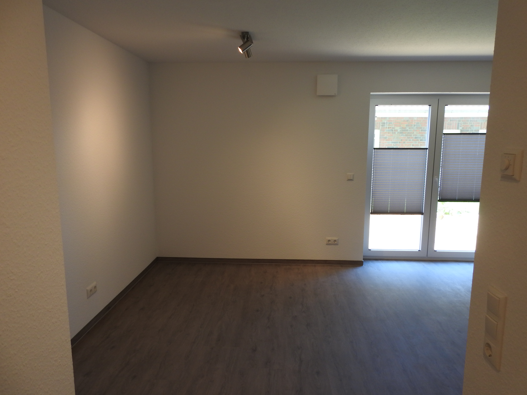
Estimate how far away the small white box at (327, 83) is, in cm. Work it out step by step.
Edge pixels: (316, 84), (337, 84)
Actual size ≈ 23.9 cm
Size in pixels = 337 - 316 = 21 px
Focal length ≈ 370 px
Depth = focal length * actual size / size in pixels = 370 * 23.9 / 21 = 421.1 cm
